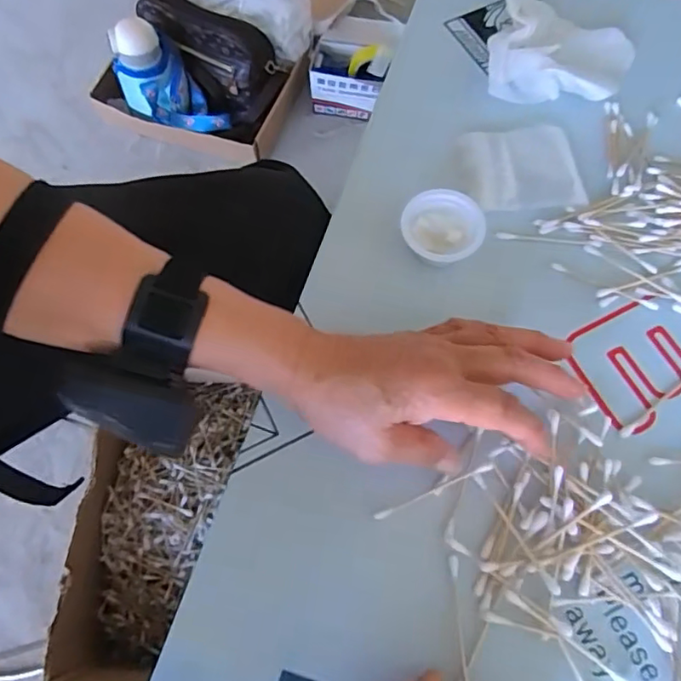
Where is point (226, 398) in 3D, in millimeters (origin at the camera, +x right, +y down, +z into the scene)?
(-160, 78, 786)

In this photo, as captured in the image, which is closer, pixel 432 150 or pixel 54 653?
pixel 432 150

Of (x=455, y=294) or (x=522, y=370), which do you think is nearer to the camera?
(x=522, y=370)

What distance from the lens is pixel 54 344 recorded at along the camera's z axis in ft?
0.970

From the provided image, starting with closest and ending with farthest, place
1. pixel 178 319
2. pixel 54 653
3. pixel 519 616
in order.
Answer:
1. pixel 178 319
2. pixel 519 616
3. pixel 54 653

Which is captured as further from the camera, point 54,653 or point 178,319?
point 54,653

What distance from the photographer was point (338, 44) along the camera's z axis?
0.918m

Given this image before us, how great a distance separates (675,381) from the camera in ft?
1.155

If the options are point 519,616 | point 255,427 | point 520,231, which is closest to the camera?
point 519,616

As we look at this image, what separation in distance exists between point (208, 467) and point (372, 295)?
41.6 cm

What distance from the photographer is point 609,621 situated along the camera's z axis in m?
0.315

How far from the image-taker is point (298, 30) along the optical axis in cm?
88.7

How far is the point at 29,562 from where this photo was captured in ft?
2.494

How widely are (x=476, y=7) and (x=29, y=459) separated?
782 mm

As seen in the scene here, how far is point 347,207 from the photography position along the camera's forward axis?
0.385m

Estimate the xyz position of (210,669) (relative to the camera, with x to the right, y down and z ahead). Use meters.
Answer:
(-0.069, 0.172, 0.311)

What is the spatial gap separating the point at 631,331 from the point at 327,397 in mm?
213

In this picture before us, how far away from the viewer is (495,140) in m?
0.405

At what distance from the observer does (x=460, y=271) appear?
1.266 ft

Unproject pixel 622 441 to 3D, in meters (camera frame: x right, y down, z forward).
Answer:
(0.170, 0.058, 0.340)

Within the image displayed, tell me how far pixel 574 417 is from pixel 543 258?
112mm

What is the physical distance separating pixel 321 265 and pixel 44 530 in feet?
2.060

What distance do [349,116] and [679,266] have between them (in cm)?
73.1
